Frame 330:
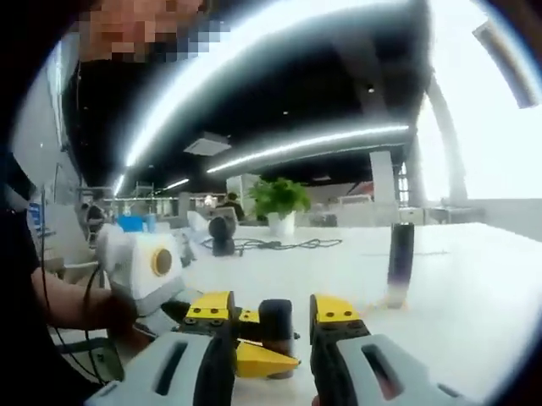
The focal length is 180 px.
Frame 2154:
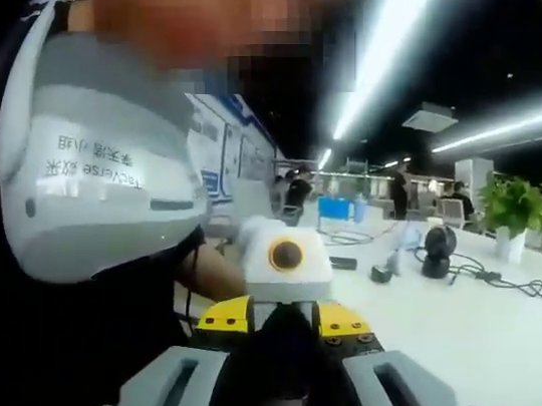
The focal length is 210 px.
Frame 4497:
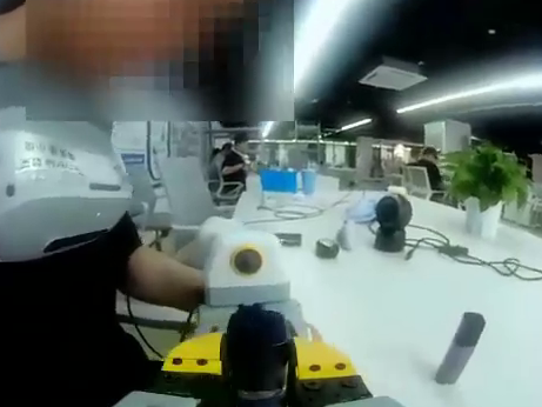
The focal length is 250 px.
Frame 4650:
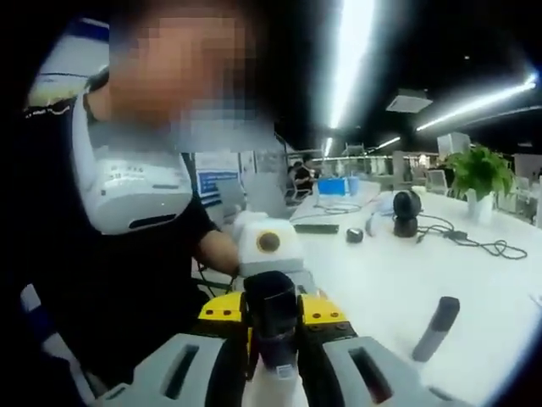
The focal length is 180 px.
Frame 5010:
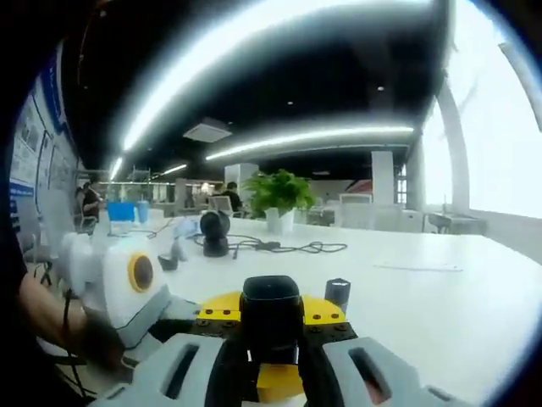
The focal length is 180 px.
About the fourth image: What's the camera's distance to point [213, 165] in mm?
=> Estimated at 2176 mm.
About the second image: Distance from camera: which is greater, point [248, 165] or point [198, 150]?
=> It would be point [248, 165].
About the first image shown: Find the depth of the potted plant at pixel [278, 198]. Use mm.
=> Estimated at 887 mm.
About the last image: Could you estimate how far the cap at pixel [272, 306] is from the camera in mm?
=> Somewhere near 87 mm.
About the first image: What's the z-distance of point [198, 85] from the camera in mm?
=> Somewhere near 1876 mm.
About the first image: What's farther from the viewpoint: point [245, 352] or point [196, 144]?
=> Point [196, 144], I'd say.
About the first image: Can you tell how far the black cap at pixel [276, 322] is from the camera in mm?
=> Roughly 106 mm from the viewpoint.
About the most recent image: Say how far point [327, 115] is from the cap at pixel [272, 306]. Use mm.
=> Approximately 3691 mm.
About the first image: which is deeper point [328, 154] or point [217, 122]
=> Point [328, 154] is more distant.
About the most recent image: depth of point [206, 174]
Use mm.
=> Its depth is about 5056 mm.
